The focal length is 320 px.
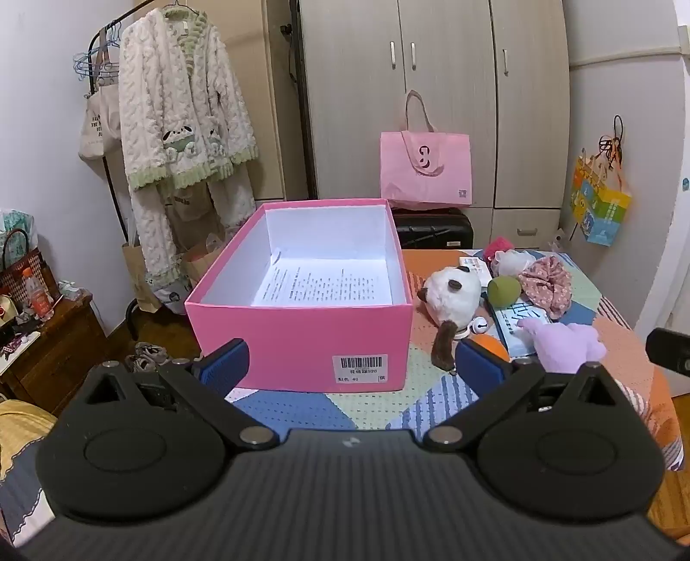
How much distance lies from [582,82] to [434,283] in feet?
3.964

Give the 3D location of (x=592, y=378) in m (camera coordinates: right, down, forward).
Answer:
(0.074, 0.034, 0.072)

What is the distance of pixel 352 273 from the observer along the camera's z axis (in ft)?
1.677

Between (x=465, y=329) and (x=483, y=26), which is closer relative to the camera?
(x=465, y=329)

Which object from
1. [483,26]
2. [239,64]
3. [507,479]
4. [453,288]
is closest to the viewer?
[507,479]

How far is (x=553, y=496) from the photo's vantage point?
3.6 centimetres

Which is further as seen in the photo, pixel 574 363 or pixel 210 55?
pixel 210 55

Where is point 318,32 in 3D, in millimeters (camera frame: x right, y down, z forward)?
(-110, -830, 926)

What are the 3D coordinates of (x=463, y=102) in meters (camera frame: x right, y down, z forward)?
(0.418, -0.594, 1.011)

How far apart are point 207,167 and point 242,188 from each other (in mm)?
319

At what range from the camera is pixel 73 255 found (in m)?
1.008

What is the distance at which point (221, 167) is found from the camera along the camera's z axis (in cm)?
105.9

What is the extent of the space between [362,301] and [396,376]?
164mm

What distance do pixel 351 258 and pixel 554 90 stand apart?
1.124 metres

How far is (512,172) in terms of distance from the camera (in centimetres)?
112.0

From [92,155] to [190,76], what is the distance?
0.590 meters

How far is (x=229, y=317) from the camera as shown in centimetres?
26.3

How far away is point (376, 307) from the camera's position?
253 mm

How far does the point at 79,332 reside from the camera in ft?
2.446

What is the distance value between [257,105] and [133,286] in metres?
1.010

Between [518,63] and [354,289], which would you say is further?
[518,63]

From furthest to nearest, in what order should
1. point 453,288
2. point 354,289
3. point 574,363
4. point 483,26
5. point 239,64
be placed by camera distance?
point 239,64, point 483,26, point 354,289, point 453,288, point 574,363

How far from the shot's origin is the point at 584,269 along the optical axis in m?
1.017
